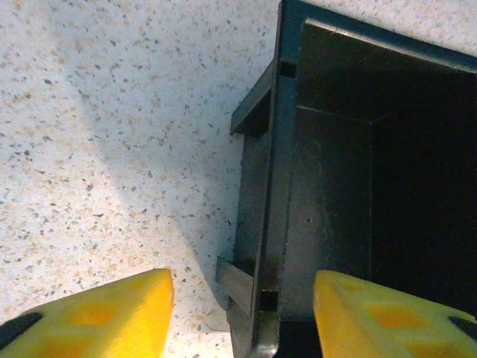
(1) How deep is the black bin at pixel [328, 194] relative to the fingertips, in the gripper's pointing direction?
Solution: Around 107 mm.
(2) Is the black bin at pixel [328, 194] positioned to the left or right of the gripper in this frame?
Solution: Right.
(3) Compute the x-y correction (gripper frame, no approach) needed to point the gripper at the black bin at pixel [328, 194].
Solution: Right 59 mm and down 28 mm.
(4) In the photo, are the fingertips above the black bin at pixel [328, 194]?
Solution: No.
